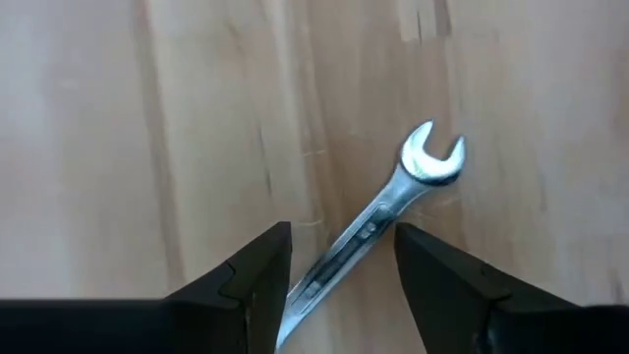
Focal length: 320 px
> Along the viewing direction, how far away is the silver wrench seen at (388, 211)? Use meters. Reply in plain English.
Along the camera's viewing axis, the silver wrench seen at (388, 211) is 0.111 m out.
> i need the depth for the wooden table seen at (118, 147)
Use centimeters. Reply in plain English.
The wooden table seen at (118, 147) is at a depth of 11.4 cm.
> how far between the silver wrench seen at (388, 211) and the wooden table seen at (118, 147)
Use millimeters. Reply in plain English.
A string stretched from the silver wrench seen at (388, 211) to the wooden table seen at (118, 147) would measure 99 mm.
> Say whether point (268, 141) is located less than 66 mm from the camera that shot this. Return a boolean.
false
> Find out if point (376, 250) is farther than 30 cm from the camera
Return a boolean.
false
